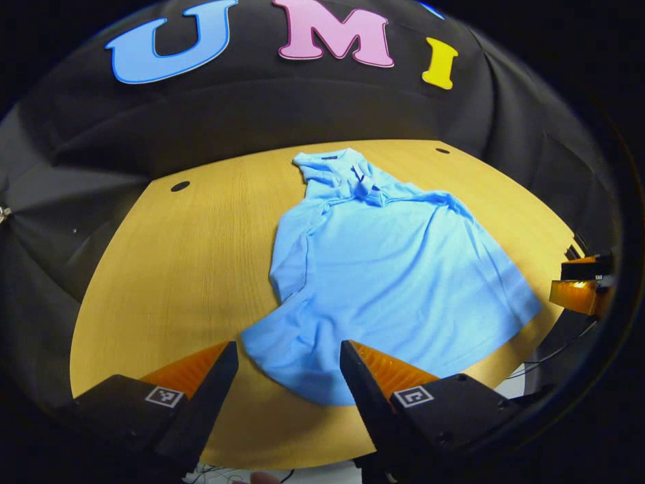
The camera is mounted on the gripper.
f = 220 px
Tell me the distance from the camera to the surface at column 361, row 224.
Approximately 31.2 centimeters.
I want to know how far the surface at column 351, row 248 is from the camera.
27.8 centimeters or so.
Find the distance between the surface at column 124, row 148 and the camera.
The surface at column 124, row 148 sits about 35.2 centimeters away.
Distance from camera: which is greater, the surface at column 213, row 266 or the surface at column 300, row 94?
The more distant is the surface at column 300, row 94.
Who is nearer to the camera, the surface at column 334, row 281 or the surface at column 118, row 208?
The surface at column 334, row 281, I think.
